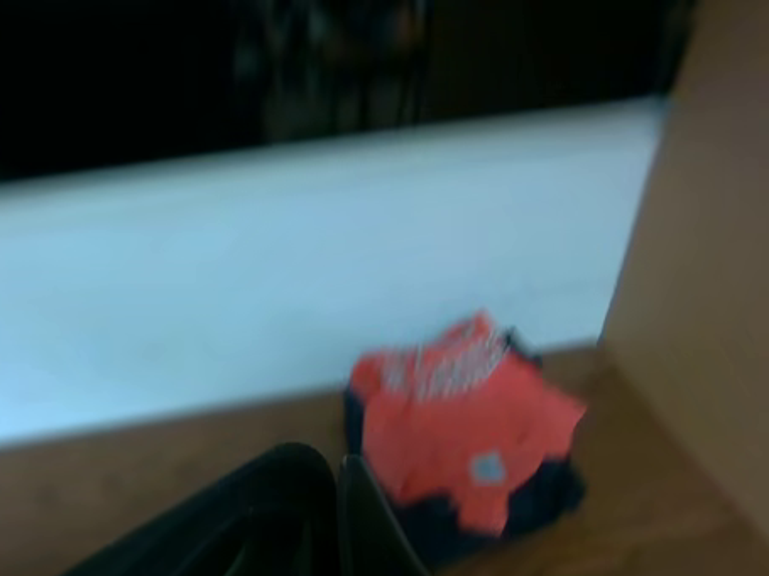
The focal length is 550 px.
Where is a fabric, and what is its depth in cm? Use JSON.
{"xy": [467, 419], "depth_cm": 67.5}
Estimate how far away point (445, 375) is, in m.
0.709
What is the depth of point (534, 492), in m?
0.622
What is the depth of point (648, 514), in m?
0.673
